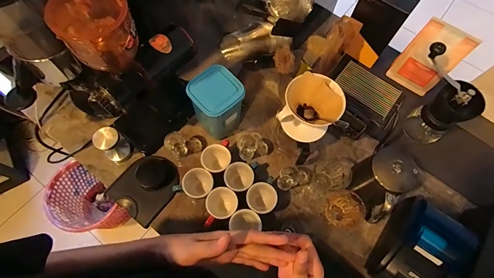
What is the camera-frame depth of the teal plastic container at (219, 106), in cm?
63.1
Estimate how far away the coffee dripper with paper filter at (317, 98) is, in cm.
57.5
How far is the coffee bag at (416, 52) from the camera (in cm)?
70.0
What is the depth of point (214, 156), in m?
0.611
